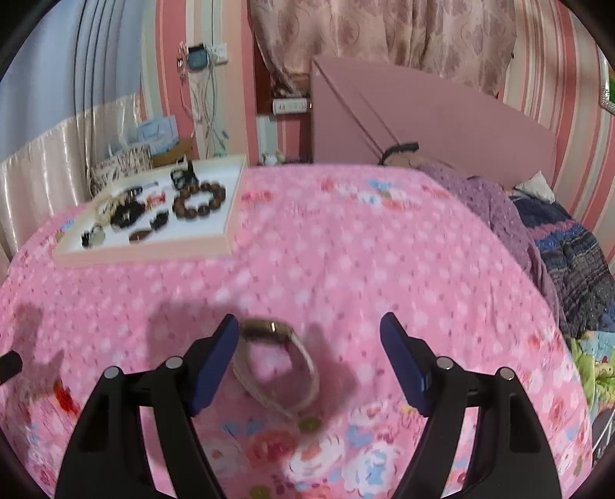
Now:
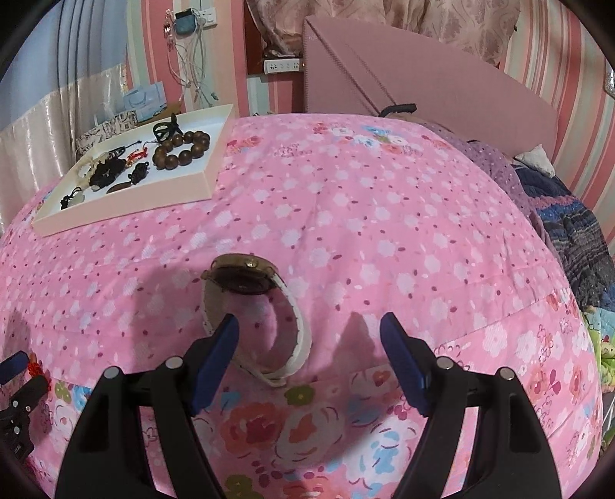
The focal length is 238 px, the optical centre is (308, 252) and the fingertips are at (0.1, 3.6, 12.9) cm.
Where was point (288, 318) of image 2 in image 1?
[301, 366]
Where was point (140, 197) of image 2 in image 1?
[163, 248]
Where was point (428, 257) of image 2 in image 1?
[418, 313]
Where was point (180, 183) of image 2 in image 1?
[203, 242]
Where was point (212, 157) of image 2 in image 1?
[231, 218]
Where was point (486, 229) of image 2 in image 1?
[474, 281]
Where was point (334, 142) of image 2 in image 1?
[340, 202]
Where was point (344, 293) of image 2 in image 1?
[345, 346]
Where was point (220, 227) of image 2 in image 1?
[240, 285]
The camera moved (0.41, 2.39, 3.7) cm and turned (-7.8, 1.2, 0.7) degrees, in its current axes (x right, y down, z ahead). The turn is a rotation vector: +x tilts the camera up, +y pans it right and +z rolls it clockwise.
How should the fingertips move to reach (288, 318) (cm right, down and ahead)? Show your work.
Same point in image 1: (301, 366)
Lens distortion: too large to triangulate
Depth by eye: about 14.3 cm
Right of the camera = (x - centre x) * depth / focal length = (288 - 308) * 14.3 / 238 = -1.2 cm
Down from the camera = (y - centre y) * depth / focal length = (318 - 252) * 14.3 / 238 = 4.0 cm
From the fingertips = (right, down, depth) - fingertips = (-1.2, 4.0, 14.3) - (0.1, 3.6, 12.9) = (-1.3, 0.4, 1.4) cm
Between the fingers? maybe
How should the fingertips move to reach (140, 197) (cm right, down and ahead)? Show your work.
Same point in image 1: (163, 248)
Lens distortion: too large to triangulate
Depth by eye: about 19.6 cm
Right of the camera: about -17.4 cm
Down from the camera: about -5.7 cm
From the fingertips = (right, down, depth) - fingertips = (-17.4, -5.7, 19.6) - (0.1, 3.6, 12.9) = (-17.5, -9.3, 6.7) cm
Between the fingers? no
